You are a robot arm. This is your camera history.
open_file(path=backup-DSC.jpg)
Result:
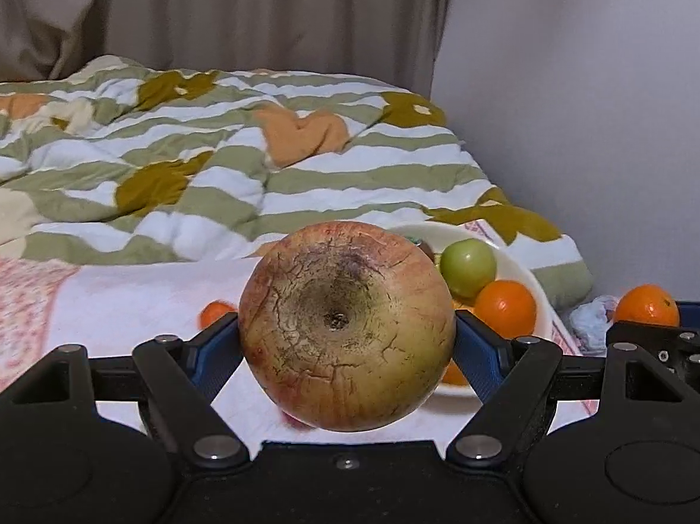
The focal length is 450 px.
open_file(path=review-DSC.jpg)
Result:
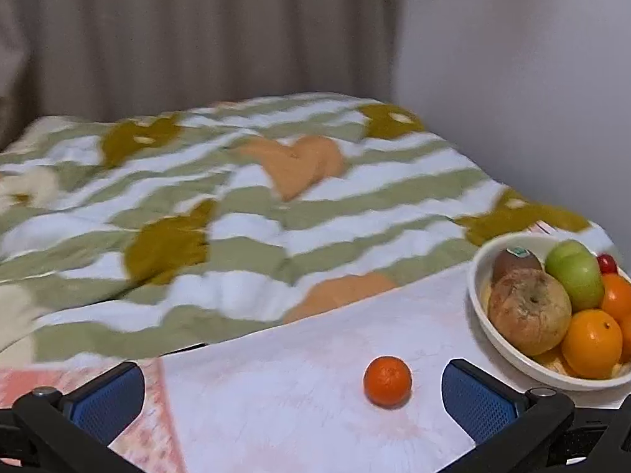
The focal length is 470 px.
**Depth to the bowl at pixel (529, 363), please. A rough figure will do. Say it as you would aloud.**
thirty-two centimetres

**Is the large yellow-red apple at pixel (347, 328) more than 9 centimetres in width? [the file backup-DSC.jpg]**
no

